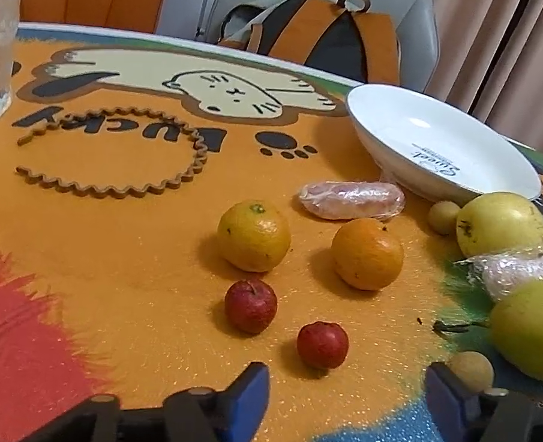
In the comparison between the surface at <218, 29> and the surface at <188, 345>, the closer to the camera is the surface at <188, 345>.
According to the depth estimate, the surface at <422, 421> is 19.3 centimetres from the camera.
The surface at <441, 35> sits 150.1 centimetres from the camera.
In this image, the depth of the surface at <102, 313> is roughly 20.5 centimetres.
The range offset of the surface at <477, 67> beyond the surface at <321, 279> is 125.3 centimetres.
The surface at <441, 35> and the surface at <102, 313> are 165.5 centimetres apart.
